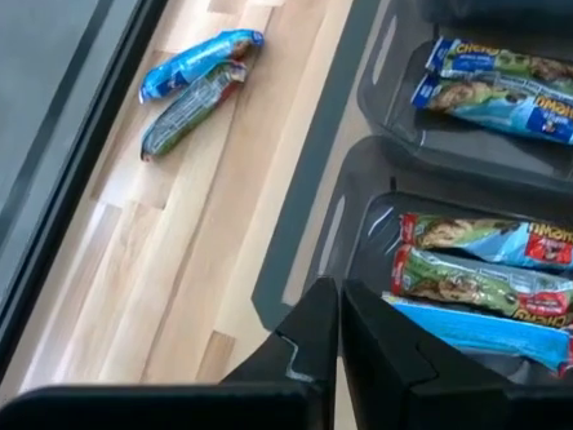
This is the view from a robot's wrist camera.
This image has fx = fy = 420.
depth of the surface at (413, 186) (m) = 0.324
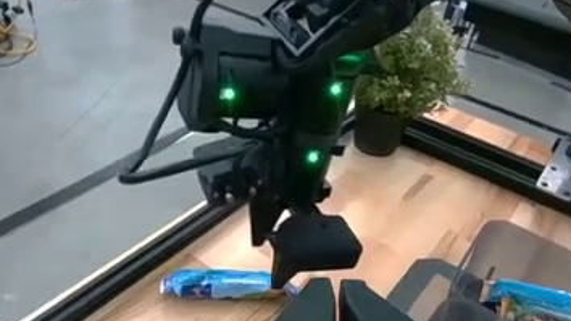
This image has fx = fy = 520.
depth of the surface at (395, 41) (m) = 0.662
